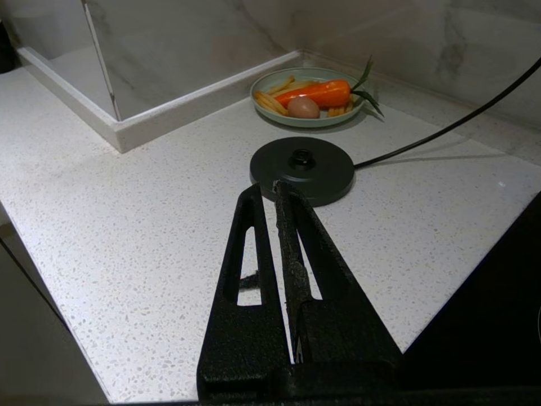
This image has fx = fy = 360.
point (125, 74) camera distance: 49.7 cm.
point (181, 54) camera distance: 54.6 cm.
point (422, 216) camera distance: 44.2 cm.
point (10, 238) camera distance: 50.0 cm.
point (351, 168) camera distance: 48.3 cm.
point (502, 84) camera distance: 51.7 cm.
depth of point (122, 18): 45.8 cm.
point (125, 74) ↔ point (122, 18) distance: 7.2 cm.
